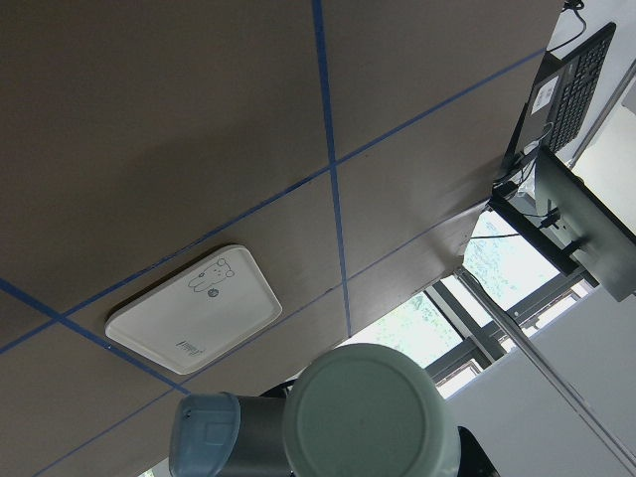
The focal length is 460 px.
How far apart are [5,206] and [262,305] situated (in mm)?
491

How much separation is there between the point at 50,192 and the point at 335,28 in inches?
12.45

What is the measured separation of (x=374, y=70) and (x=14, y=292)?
470 millimetres

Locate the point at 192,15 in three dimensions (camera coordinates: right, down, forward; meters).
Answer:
(-0.102, -0.183, 0.374)

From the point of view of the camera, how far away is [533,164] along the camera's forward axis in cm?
128.7

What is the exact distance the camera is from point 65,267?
1.662ft

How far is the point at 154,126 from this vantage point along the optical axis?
1.424ft

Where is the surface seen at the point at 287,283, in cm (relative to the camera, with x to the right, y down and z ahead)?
(-5.5, 7.9, 84.1)

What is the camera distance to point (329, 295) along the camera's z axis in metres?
0.99

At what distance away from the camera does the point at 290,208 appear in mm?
661

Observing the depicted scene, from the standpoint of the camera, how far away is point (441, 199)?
93.4cm

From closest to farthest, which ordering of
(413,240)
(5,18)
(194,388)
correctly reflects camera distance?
(5,18) < (194,388) < (413,240)

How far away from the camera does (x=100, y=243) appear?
20.06 inches

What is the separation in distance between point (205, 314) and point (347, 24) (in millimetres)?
492

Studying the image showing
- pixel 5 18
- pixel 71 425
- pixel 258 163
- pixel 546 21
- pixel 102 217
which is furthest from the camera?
pixel 71 425

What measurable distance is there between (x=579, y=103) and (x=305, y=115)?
0.98m

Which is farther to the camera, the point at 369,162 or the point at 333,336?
the point at 333,336

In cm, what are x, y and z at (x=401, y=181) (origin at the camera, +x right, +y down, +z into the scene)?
(14.3, -10.1, 78.5)

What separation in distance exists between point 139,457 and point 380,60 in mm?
1049

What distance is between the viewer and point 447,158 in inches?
32.09

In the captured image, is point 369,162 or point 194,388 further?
point 194,388

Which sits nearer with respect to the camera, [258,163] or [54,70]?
[54,70]

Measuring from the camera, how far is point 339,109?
0.56m
